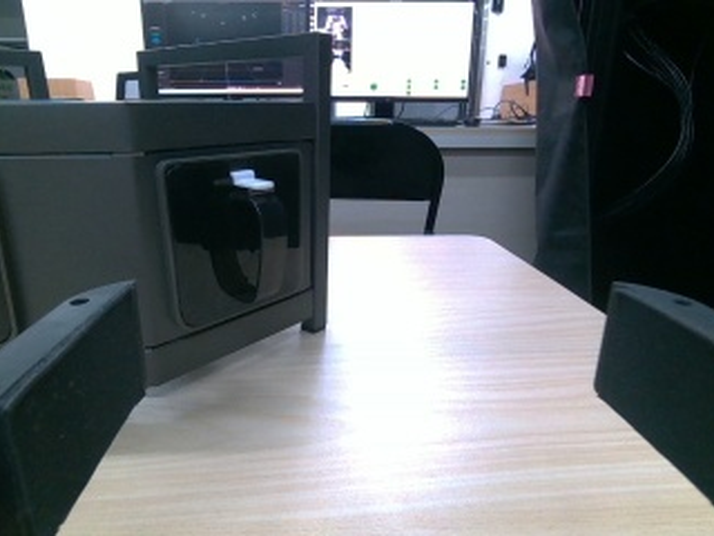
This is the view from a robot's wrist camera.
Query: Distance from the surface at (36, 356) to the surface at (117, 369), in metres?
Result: 0.021 m or so.
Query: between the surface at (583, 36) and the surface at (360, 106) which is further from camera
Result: Probably the surface at (360, 106).
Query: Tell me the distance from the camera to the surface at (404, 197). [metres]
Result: Approximately 1.071 m.
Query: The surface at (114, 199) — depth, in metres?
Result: Somewhere near 0.217 m.
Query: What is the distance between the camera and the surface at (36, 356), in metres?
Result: About 0.067 m from the camera.
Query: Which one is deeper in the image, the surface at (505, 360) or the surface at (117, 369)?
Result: I think the surface at (505, 360).
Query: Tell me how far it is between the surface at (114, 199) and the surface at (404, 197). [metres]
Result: That's roughly 0.889 m.
